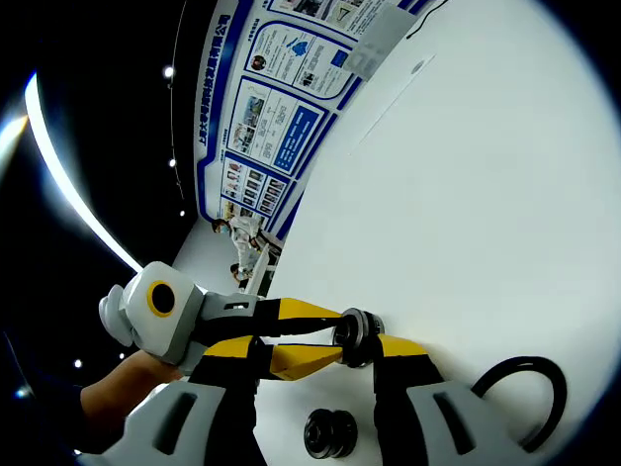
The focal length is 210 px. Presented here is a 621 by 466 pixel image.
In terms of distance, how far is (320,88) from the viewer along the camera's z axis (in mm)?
1759

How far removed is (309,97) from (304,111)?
0.609 feet

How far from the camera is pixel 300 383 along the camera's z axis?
0.186 m

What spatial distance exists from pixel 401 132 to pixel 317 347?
0.257 m

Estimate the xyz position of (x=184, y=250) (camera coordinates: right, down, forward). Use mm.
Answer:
(-2687, 358, 3871)

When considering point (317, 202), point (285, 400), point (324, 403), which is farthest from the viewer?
point (317, 202)

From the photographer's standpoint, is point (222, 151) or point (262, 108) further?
point (222, 151)

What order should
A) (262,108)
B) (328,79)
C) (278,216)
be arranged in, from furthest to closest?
(278,216) > (262,108) > (328,79)

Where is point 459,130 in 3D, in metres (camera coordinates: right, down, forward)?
(0.119, -0.085, 0.122)

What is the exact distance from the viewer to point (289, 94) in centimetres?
186.9

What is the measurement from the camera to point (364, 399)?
0.101m

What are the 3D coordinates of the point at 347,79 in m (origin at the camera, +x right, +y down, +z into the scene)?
(0.348, -1.500, 1.617)

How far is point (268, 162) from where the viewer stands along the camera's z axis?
2.747 meters

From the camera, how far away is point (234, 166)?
2.913 metres

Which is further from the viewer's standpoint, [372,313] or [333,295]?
[333,295]

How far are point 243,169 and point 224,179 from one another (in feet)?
1.591

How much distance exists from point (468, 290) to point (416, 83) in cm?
32.1

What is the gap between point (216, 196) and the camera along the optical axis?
358.5 centimetres

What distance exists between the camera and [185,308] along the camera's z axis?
13.3 centimetres

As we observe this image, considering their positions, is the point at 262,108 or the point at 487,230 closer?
the point at 487,230

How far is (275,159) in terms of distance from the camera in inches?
105.50

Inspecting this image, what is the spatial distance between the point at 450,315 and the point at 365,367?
7.1 centimetres

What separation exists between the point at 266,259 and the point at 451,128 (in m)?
2.053
